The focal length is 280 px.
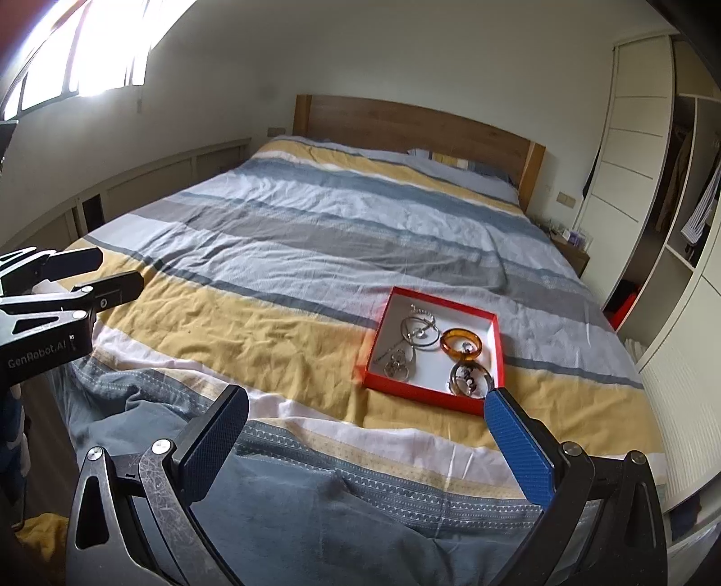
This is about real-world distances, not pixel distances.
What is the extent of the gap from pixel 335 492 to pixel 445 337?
32.0cm

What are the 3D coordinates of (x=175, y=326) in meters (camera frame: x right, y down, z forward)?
(-0.322, 0.032, 0.385)

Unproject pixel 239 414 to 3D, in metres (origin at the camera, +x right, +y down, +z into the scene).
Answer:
(-0.050, 0.042, 0.095)

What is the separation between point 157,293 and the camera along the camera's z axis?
44.0 centimetres

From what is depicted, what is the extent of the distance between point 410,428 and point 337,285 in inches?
12.26

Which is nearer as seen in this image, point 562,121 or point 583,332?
point 583,332

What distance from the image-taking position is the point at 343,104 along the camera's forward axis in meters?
1.620

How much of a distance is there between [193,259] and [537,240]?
1249 mm

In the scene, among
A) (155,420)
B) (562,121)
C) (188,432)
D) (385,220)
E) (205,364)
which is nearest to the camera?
(188,432)

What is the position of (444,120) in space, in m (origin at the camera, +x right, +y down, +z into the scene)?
(0.537, -1.288, 1.541)

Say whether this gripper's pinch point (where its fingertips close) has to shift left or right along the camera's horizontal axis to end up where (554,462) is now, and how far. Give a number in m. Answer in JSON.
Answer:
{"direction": "right", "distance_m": 0.052}

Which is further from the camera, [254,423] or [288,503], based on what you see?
[254,423]

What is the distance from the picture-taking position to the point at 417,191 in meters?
1.255

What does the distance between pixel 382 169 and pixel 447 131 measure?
0.649 m

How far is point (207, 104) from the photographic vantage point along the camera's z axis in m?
1.288

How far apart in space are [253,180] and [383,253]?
0.805 m

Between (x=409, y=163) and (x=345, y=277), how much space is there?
50.86 inches

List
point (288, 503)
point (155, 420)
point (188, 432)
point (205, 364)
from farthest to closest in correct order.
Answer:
1. point (205, 364)
2. point (155, 420)
3. point (288, 503)
4. point (188, 432)

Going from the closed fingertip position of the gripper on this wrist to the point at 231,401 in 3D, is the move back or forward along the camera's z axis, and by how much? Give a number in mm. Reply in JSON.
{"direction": "back", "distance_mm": 39}

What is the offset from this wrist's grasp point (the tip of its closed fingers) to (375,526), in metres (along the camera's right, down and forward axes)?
(0.007, 0.170, 0.073)

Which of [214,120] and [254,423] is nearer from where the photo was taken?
[254,423]

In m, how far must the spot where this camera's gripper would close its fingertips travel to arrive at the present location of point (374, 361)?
0.288

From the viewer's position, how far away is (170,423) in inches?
9.59

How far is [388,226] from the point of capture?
824 millimetres

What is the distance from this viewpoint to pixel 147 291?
1.438 feet

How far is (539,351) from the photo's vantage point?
467 mm

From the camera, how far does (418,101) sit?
1535mm
